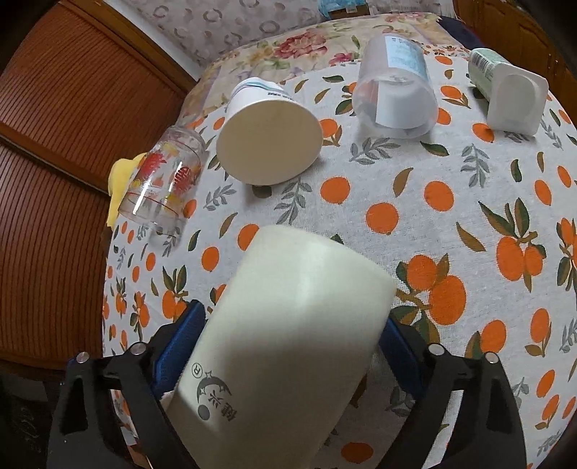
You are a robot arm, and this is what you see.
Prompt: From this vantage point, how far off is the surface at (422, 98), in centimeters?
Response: I'd say 9.6 cm.

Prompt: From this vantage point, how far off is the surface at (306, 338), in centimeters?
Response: I'd say 6.9 cm.

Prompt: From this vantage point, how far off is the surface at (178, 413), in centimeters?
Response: I'd say 6.5 cm.

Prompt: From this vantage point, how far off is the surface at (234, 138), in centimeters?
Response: I'd say 12.3 cm.

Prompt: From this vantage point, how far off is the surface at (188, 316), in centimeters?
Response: I'd say 9.1 cm.

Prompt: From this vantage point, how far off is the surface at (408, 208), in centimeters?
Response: I'd say 12.1 cm.

